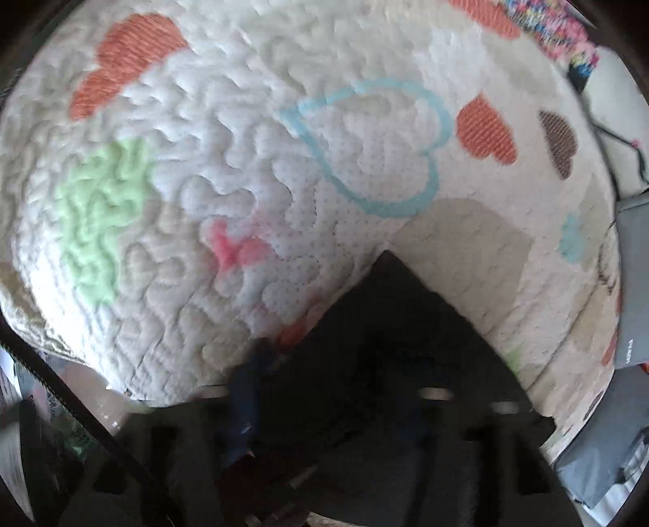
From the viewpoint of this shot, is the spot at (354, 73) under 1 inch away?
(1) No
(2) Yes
1
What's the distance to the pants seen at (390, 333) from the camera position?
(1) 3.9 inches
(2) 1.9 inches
1
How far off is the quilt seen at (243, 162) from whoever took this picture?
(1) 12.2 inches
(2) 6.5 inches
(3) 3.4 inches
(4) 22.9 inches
3
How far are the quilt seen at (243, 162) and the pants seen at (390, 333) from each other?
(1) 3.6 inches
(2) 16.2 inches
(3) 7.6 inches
1
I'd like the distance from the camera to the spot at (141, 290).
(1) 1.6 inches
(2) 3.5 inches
2
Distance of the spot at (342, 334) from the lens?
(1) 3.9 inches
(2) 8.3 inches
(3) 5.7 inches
1
